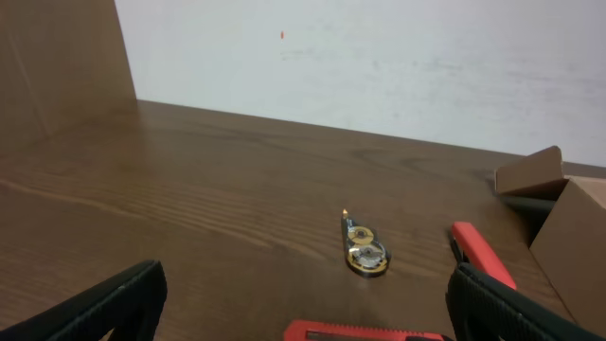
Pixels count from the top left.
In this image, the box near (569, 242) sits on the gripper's right.
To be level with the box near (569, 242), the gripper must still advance 0.165 m.
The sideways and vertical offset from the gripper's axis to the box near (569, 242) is 0.257 m to the right and 0.120 m down.
